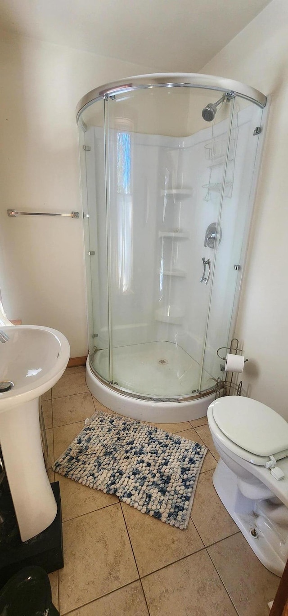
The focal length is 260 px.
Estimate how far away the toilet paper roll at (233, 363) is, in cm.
163.6
